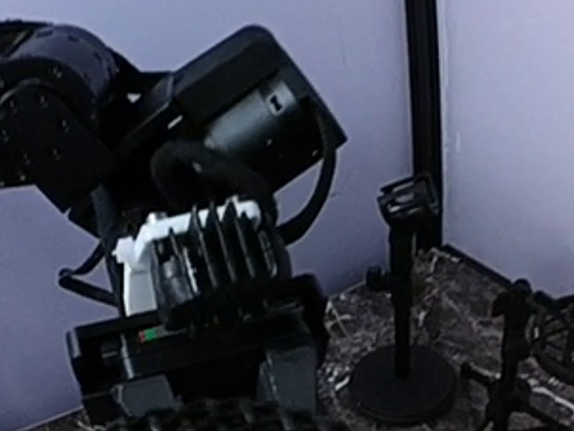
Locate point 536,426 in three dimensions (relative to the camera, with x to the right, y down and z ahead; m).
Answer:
(0.233, 0.201, 0.565)

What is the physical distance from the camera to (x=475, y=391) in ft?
2.165

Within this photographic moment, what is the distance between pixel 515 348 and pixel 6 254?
0.499 m

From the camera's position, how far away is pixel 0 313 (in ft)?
2.164

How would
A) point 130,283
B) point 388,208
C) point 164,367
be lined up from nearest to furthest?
point 164,367 → point 130,283 → point 388,208

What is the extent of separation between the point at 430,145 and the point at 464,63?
0.434 feet

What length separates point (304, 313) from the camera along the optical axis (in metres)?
0.250

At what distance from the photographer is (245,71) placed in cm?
27.4

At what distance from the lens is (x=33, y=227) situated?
0.646 metres

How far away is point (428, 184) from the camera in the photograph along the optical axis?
1.855ft

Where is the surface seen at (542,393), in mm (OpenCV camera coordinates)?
(267, 192, 639)

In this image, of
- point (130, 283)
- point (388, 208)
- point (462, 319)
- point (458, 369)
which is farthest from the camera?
point (462, 319)

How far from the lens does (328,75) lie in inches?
30.34

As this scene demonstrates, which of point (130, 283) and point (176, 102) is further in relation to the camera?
point (176, 102)

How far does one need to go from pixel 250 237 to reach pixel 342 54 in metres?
0.574

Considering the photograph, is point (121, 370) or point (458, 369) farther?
point (458, 369)

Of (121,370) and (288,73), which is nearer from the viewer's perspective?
(121,370)

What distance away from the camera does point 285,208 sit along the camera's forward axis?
2.662 feet

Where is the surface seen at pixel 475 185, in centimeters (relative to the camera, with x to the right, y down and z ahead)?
(25.0, -3.6, 84.1)

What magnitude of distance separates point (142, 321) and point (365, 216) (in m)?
0.670

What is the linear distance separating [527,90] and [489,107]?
70mm

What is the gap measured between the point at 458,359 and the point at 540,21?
1.246ft

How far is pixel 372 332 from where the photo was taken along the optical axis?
766 millimetres
